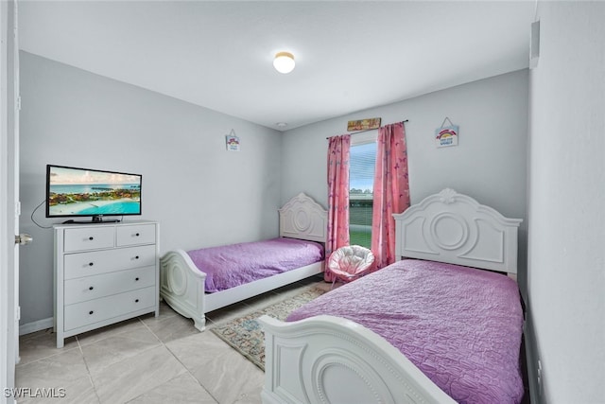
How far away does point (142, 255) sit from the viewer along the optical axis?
256 centimetres

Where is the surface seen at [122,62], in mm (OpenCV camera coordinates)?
(-1690, -1304, 2402)

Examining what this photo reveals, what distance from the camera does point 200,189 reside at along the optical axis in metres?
3.52

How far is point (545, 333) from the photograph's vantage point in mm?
1073

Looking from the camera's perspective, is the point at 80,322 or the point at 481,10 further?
the point at 80,322

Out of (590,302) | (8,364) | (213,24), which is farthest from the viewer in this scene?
(213,24)

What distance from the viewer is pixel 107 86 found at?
8.89ft

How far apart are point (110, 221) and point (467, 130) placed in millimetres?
3766

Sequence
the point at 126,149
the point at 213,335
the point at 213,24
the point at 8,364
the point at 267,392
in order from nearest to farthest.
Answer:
1. the point at 8,364
2. the point at 267,392
3. the point at 213,24
4. the point at 213,335
5. the point at 126,149

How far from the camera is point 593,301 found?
0.50 metres

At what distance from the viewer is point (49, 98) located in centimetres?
239

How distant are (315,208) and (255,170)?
3.86 feet

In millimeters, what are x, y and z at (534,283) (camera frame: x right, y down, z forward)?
(1406, 493, 1552)

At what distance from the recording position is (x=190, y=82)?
9.18 feet

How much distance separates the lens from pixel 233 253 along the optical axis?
321 centimetres

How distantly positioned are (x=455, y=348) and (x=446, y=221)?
1.79 meters

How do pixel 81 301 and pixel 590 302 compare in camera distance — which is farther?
pixel 81 301

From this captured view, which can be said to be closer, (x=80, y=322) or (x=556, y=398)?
(x=556, y=398)

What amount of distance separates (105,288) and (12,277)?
148 centimetres

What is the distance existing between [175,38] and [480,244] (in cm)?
326

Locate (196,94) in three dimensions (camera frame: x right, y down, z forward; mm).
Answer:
(-1284, -1301, 3092)

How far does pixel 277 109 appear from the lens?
3551 mm

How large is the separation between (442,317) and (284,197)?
11.2 feet
